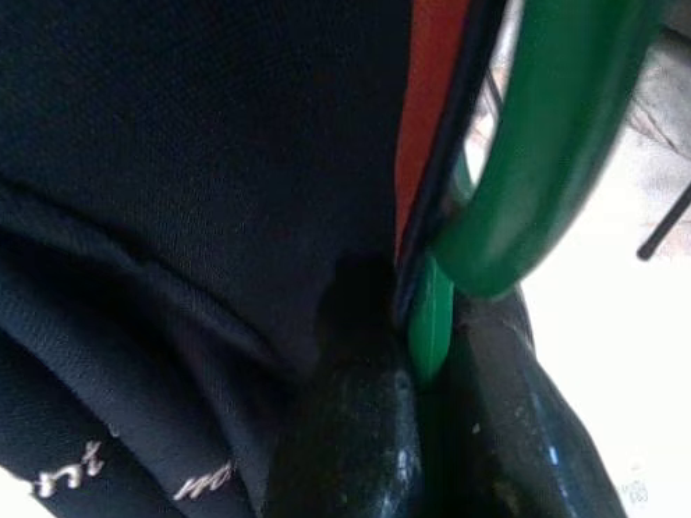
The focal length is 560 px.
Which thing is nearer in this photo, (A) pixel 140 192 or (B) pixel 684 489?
(A) pixel 140 192

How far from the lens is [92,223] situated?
7.6 centimetres

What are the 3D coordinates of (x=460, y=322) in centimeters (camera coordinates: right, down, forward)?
(1.4, 0.8, 6.6)

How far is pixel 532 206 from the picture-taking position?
0.061m

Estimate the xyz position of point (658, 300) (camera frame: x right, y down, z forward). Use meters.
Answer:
(0.493, 0.066, 0.848)

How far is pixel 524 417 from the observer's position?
2.26 inches

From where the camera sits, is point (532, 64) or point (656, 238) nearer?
point (532, 64)

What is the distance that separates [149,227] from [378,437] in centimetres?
4.4

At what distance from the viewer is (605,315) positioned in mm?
848

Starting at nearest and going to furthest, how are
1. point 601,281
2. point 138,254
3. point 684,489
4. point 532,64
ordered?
point 532,64
point 138,254
point 684,489
point 601,281

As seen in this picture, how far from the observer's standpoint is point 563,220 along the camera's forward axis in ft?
0.206

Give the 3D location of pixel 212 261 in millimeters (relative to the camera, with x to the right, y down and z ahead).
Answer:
(-21, 0, 90)

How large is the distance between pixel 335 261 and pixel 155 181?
3.6 cm

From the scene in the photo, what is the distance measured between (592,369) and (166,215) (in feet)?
2.795

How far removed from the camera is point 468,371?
61mm

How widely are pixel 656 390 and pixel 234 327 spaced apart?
2.804 ft

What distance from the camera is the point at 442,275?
0.063 m

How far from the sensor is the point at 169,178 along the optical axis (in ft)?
0.243

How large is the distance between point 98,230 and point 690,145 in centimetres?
112.1

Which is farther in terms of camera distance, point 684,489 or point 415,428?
point 684,489

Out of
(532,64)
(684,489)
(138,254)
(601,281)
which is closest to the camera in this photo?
(532,64)

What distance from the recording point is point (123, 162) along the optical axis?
7.1cm
